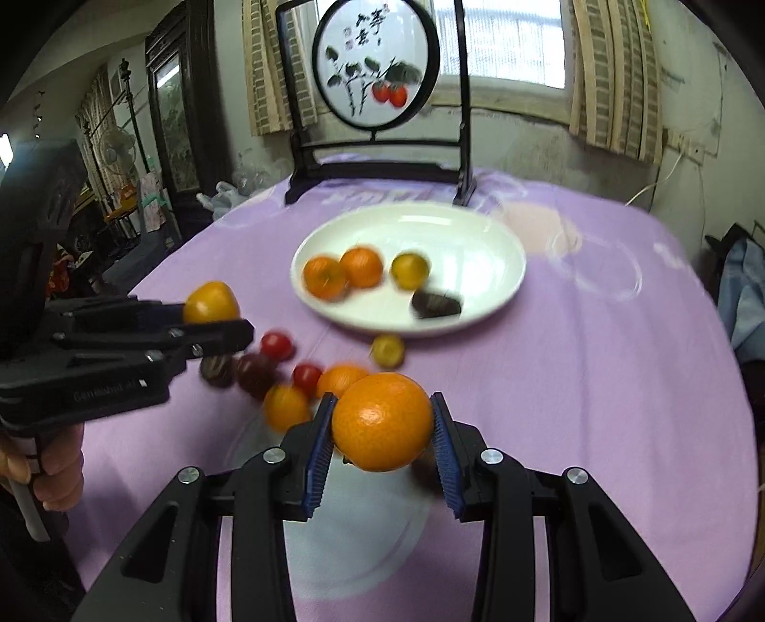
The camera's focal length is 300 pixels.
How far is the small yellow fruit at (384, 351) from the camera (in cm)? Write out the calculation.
Actual span ≈ 2.7 cm
Edge pixels: (370, 349), (404, 355)
Apparent span = √((404 − 370)² + (355 − 349)²) = 35 px
Depth = focal length × actual span ÷ apparent span = 300 × 2.7 ÷ 35 = 23.1 cm
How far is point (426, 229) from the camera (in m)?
0.38
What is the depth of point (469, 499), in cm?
6.2
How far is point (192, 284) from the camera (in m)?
0.37
